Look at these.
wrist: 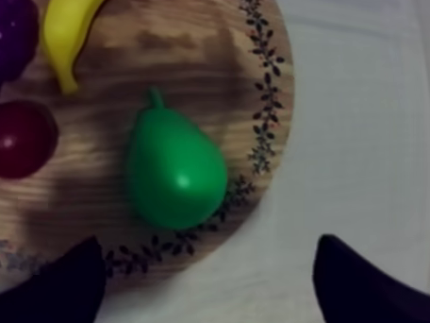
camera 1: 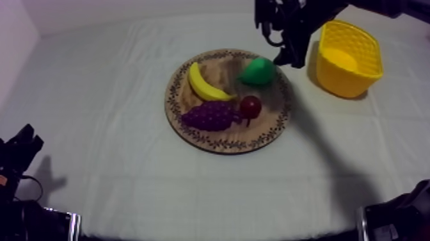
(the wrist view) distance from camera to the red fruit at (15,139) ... 17.9 cm
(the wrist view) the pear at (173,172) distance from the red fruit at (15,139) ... 9.1 cm
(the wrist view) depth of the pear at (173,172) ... 19.9 cm
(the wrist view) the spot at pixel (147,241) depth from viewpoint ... 24.1 cm
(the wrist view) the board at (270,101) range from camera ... 26.8 cm
